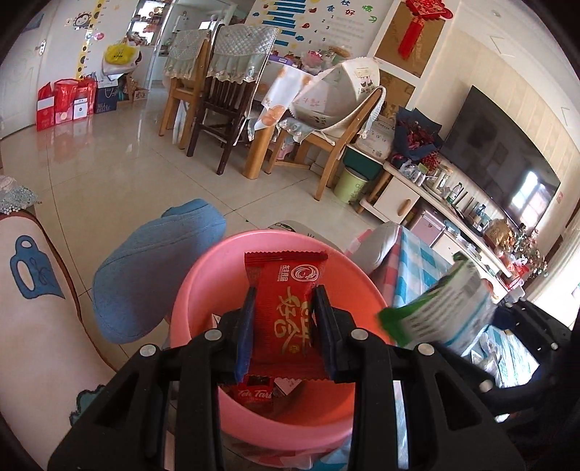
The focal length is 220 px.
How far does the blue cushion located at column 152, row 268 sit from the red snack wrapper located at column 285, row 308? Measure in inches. about 7.6 in
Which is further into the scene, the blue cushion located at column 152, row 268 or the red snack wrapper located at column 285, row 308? the blue cushion
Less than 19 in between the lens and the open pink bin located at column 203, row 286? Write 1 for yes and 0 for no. 1
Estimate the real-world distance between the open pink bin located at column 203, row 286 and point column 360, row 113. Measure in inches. about 53.6 in
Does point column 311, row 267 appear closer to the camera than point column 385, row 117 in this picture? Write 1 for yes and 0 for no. 1
